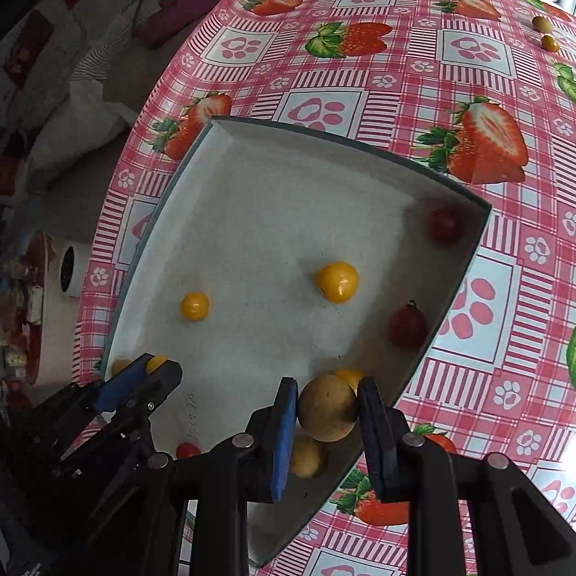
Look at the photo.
Teleop here, how wide is the yellow tomato at (336, 279) so I can set the jaws in millimetres?
22 millimetres.

I'd like the distance from the camera to the yellow tomato at (336, 279). (Unit: millimetres)
154 millimetres.

Give an estimate of the distance between the yellow tomato at (336, 279) and the round tan fruit at (326, 405). (Unit: millimetres)
71 millimetres.

